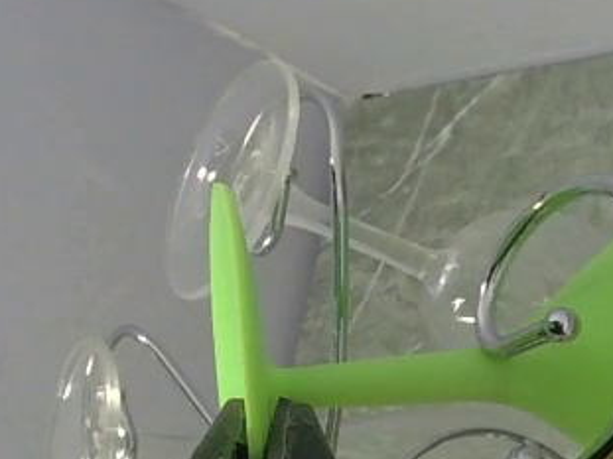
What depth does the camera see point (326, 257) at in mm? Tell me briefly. The camera is separated from point (326, 257) by 778 mm.
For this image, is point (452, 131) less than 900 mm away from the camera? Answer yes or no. Yes
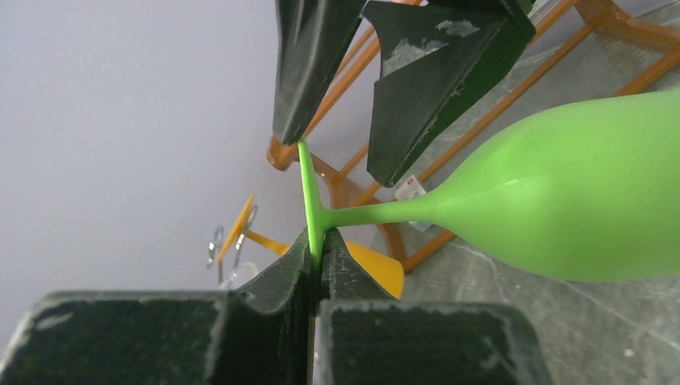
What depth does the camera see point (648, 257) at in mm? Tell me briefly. The camera is separated from point (648, 257) by 118 mm.
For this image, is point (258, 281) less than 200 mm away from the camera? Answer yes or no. Yes
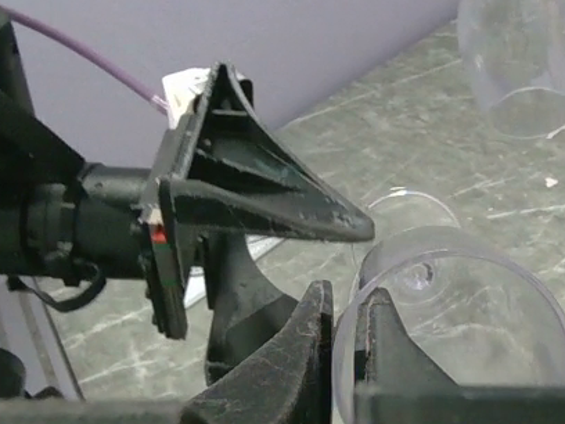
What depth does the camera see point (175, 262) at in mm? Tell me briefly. The camera is separated from point (175, 262) by 264 mm.
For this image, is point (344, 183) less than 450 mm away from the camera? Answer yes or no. No
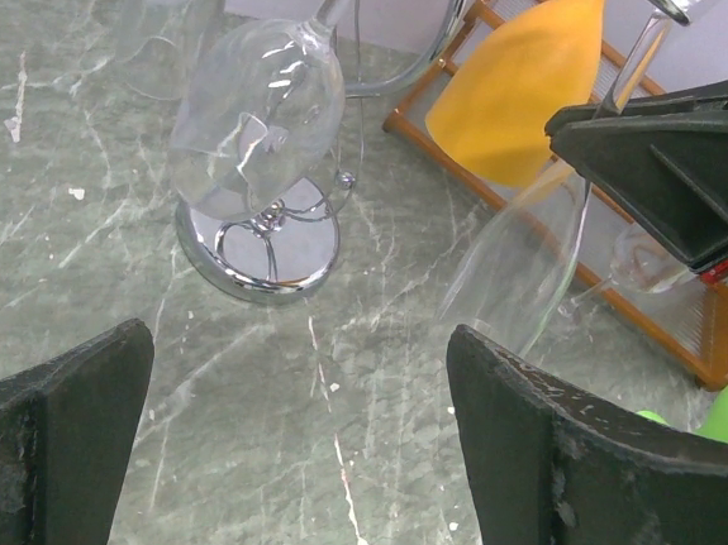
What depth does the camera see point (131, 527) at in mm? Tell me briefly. The camera is separated from point (131, 527) by 329 mm.
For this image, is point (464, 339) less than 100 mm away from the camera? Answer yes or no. No
